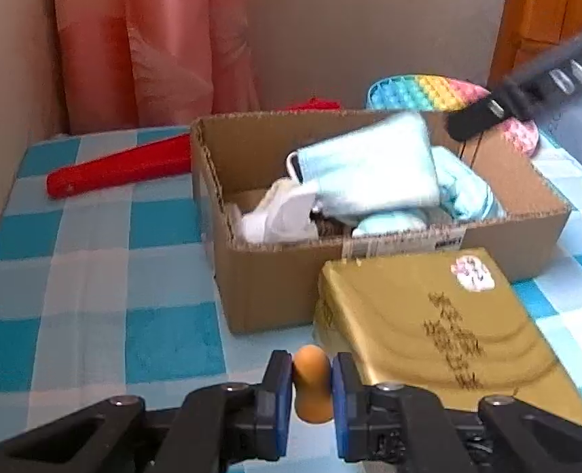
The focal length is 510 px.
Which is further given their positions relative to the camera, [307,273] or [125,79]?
[125,79]

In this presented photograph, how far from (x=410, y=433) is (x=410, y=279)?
6.37 inches

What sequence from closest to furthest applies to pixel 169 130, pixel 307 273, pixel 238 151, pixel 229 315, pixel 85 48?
pixel 307 273
pixel 229 315
pixel 238 151
pixel 169 130
pixel 85 48

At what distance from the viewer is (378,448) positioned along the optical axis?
0.10 m

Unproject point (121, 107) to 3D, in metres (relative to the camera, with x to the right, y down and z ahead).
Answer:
(-0.209, -0.158, 0.584)

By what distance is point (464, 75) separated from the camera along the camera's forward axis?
1266mm

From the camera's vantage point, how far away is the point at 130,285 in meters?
0.31

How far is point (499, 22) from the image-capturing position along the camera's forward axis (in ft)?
3.84

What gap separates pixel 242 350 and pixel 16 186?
0.26 metres

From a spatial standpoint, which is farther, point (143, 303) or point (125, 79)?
point (125, 79)

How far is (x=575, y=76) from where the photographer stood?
6.23 inches

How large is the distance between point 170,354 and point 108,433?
0.20m

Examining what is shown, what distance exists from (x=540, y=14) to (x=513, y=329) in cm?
105.4

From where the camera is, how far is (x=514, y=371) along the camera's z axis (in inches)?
7.72

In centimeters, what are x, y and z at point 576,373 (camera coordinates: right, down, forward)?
(17.6, 8.5, 26.8)

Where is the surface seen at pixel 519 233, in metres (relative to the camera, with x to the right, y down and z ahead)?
(0.142, -0.002, 0.292)

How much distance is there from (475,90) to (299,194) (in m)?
0.44

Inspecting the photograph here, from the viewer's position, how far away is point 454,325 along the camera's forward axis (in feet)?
0.71

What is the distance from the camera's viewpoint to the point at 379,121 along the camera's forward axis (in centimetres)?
37.0

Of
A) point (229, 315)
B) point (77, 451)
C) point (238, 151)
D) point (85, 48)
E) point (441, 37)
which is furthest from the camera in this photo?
point (441, 37)

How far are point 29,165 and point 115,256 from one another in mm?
168

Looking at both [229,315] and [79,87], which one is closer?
[229,315]

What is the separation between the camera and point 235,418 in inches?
3.77
